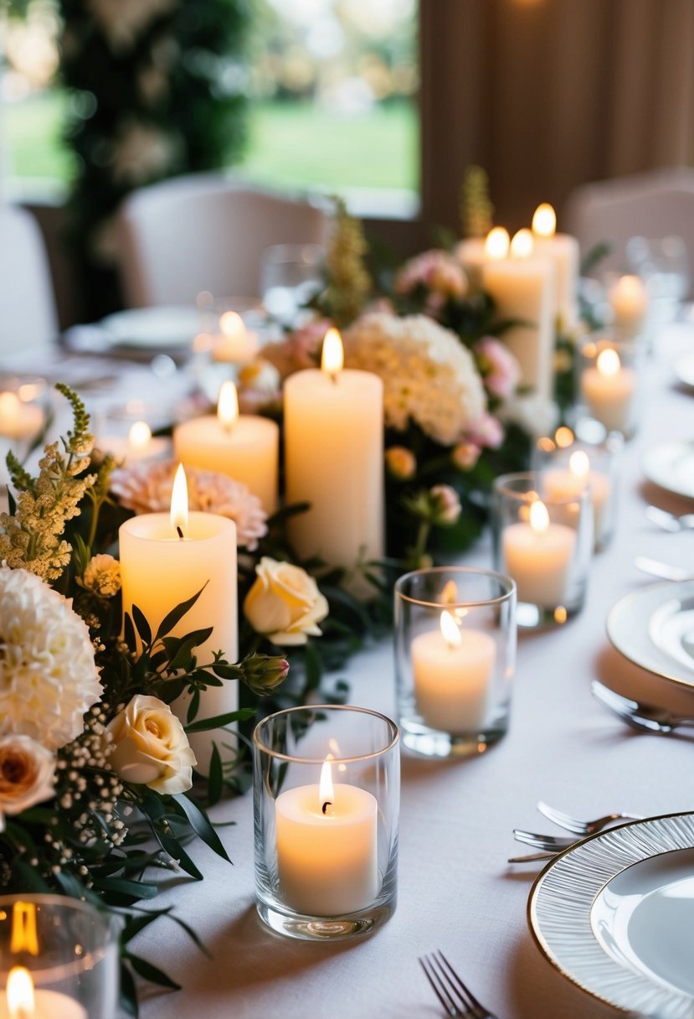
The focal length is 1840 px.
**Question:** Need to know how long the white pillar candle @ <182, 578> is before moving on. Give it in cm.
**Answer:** Around 18.8 centimetres.

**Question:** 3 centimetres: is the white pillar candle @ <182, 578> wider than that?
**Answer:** Yes.

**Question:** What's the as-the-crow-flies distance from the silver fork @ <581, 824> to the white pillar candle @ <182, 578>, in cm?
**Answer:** Around 29.8 centimetres.

